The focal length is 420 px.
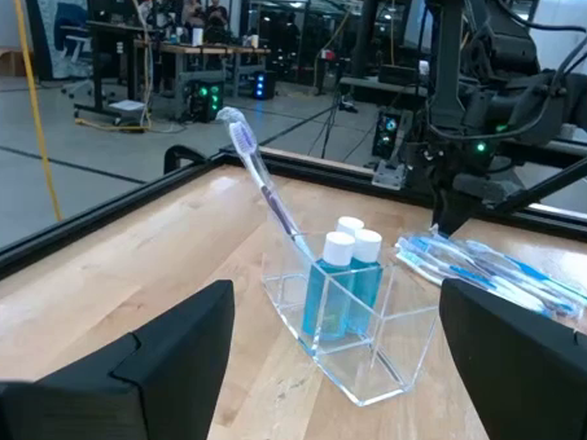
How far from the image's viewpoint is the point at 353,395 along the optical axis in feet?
0.982

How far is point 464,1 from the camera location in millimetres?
557

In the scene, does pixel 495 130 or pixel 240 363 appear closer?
pixel 240 363

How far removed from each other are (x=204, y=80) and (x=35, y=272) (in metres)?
3.751

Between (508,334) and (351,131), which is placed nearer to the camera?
(508,334)

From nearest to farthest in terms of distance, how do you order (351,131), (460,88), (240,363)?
1. (240,363)
2. (460,88)
3. (351,131)

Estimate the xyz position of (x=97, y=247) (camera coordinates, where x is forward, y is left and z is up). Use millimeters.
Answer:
(441, 206, -29)

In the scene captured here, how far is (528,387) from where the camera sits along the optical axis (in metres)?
0.071

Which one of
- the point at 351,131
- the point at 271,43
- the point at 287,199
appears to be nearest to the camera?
the point at 287,199

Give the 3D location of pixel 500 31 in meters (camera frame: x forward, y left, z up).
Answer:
(0.503, -0.252, 0.229)

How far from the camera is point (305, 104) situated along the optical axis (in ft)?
13.636

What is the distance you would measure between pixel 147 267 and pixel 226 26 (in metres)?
3.707

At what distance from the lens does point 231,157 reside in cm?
77.0

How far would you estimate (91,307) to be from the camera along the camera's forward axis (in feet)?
1.149

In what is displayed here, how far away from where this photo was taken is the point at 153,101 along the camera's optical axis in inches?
162.44

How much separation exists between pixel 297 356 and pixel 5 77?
5.505m

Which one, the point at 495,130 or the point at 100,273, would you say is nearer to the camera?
the point at 100,273

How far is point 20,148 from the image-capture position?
2882 millimetres

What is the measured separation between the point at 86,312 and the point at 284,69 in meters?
4.210

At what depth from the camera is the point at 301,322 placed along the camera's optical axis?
36.7 centimetres

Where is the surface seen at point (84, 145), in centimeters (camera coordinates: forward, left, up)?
(306.9, 152.8, 54.5)

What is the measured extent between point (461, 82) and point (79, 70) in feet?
15.297

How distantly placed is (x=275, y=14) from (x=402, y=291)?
13.782ft
